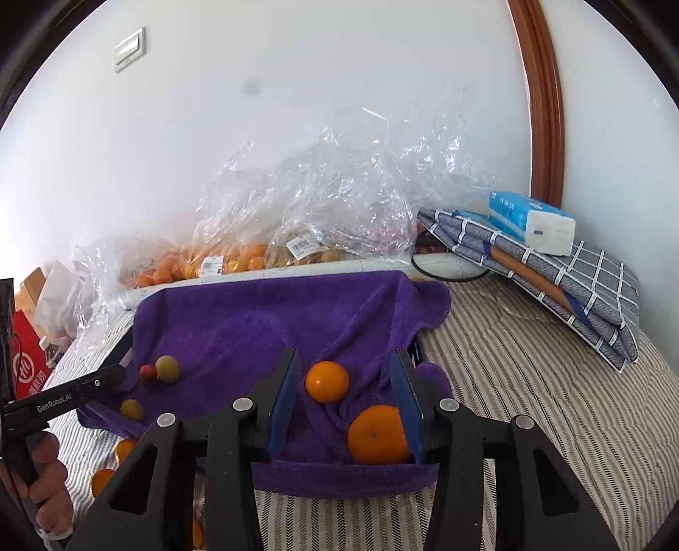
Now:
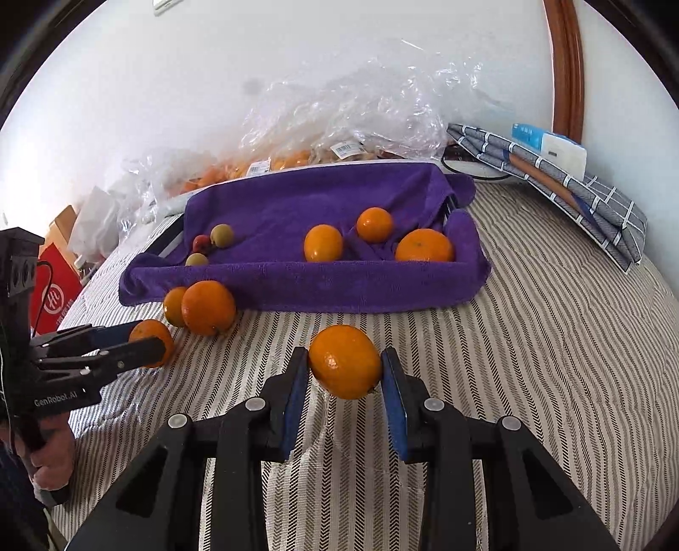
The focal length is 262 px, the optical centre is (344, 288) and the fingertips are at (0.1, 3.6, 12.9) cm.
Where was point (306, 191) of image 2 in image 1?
[258, 308]
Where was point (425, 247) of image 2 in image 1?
[380, 439]
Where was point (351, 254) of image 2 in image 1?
[302, 419]
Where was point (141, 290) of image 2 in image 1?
[96, 417]
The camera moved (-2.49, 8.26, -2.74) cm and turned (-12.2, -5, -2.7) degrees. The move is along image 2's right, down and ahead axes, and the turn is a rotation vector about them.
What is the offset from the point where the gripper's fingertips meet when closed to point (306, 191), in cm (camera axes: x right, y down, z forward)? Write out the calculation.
Match in image 1: (258, 308)
Lens distortion: too large to triangulate
Estimated depth: about 32.6 cm
Right of the camera: about -5.0 cm
Down from the camera: about -12.7 cm
Offset = (right, down, depth) - fingertips = (-5.0, -12.7, 32.6) - (0.1, 3.6, 12.9) = (-5.1, -16.3, 19.7) cm
If I closed now, would that point be between the fingertips? no
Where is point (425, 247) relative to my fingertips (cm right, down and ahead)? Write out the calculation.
Match in image 1: (380, 439)
Lens distortion: too large to triangulate
Estimated depth: about 16.6 cm
Right of the camera: about 5.4 cm
Down from the camera: about -2.7 cm
Offset = (right, down, depth) - fingertips = (5.4, -2.7, 16.6) - (0.1, 3.6, 12.9) = (5.3, -6.3, 3.7) cm
If I closed now, would that point be between the fingertips? no
